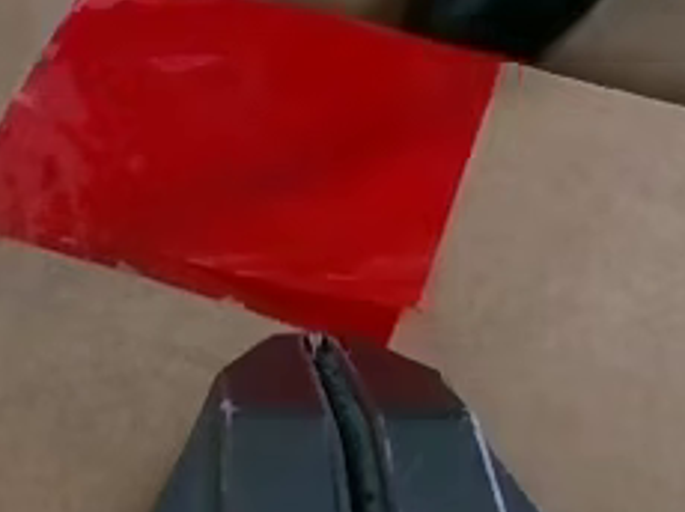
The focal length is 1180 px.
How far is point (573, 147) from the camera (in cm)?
12.2
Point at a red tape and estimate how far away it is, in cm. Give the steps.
Position in the image: (221, 144)
Edges: (28, 80), (447, 207)
Apparent size = sqrt((447 - 28)^2 + (207 - 80)^2) = 438 px
Physical size: about 4.7 cm
Distance = focal length * physical size / apparent size = 1180 * 4.7 / 438 = 12.7 cm
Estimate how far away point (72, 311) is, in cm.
11.1
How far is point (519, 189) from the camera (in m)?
0.119
